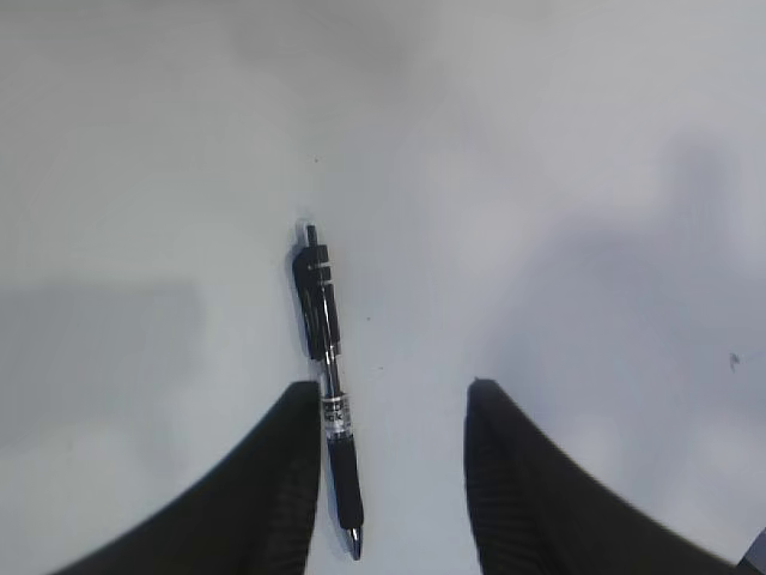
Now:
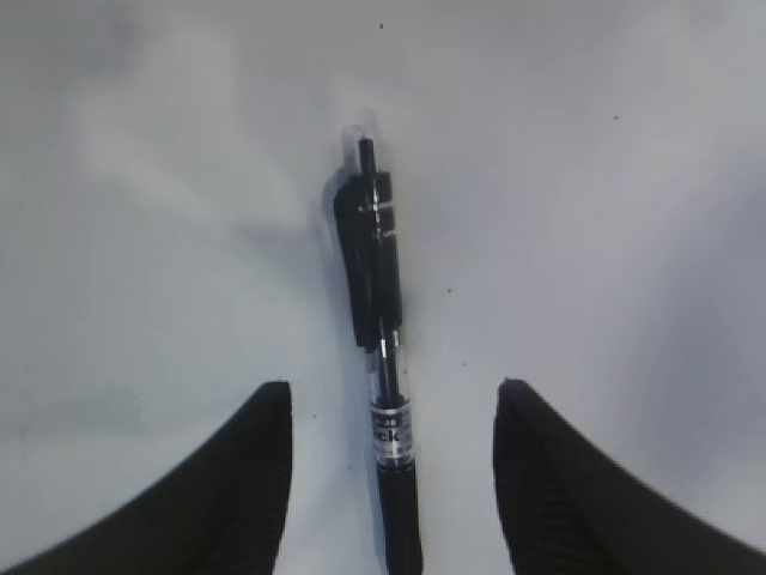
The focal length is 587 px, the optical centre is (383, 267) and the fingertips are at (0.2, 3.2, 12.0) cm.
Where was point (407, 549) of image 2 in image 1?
[351, 497]
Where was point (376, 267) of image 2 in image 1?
[321, 304]
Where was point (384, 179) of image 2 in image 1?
[323, 248]
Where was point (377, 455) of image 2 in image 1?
[327, 431]
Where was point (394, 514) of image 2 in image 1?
[341, 473]
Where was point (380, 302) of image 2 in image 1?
[324, 326]
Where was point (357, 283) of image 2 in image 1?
[309, 314]
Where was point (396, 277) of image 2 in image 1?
[334, 310]
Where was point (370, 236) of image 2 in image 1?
[316, 284]
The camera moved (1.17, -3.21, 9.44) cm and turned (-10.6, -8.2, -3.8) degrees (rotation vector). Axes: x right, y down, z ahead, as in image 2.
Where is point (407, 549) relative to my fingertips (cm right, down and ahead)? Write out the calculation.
Same point in image 1: (351, 497)
Lens distortion: small
Corrected for the turn = (351, 497) rotated by (10.6, 8.2, 3.8) degrees = (424, 379)
Shift in y = 379 − 549 = -170 px
Pixels from centre = 379 − 267 = 112 px
Depth = (focal length × move down − pixels from centre × move ahead) ÷ shift = (587 × (-3.21) − 112 × 9.44) ÷ (-170) = (-1884.27 − 1057.28) ÷ (-170) = -2941.55 ÷ (-170) = 17.3 cm
Right of the camera = (x − centre x) × depth ÷ focal length = (407 − 383) × 17.3 ÷ 587 = 0.7 cm
Down from the camera = (y − centre y) × depth ÷ focal length = (549 − 267) × 17.3 ÷ 587 = 8.3 cm
Offset = (right, down, depth) − fingertips = (0.7, 8.3, 17.3) − (0.2, 3.2, 12.0) = (0.5, 5.1, 5.3) cm
Between the fingers? no
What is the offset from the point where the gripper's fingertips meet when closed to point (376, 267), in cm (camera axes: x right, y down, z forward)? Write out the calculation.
Same point in image 1: (321, 304)
Lens distortion: small
Corrected for the turn = (321, 304) rotated by (10.6, 8.2, 3.8) degrees = (407, 194)
Shift in y = 194 − 267 = -73 px
Pixels from centre = 194 − 267 = -73 px
Depth = (focal length × move down − pixels from centre × move ahead) ÷ shift = (587 × (-3.21) − (-73) × 9.44) ÷ (-73) = (-1884.27 − (-689.12)) ÷ (-73) = -1195.15 ÷ (-73) = 16.4 cm
Right of the camera = (x − centre x) × depth ÷ focal length = (376 − 383) × 16.4 ÷ 587 = -0.2 cm
Down from the camera = (y − centre y) × depth ÷ focal length = (267 − 267) × 16.4 ÷ 587 = 0.0 cm
Offset = (right, down, depth) − fingertips = (-0.2, 0.0, 16.4) − (0.2, 3.2, 12.0) = (-0.4, -3.2, 4.4) cm
Between the fingers? no
